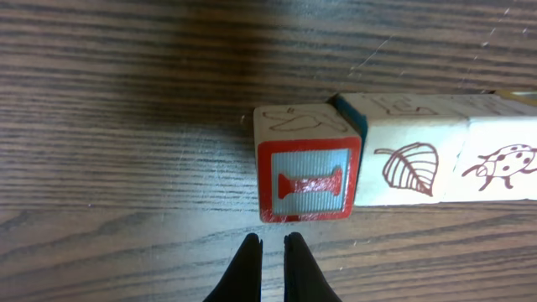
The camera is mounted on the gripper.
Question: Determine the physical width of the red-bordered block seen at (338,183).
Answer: 2.9 centimetres

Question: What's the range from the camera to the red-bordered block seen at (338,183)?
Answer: 8.2 centimetres

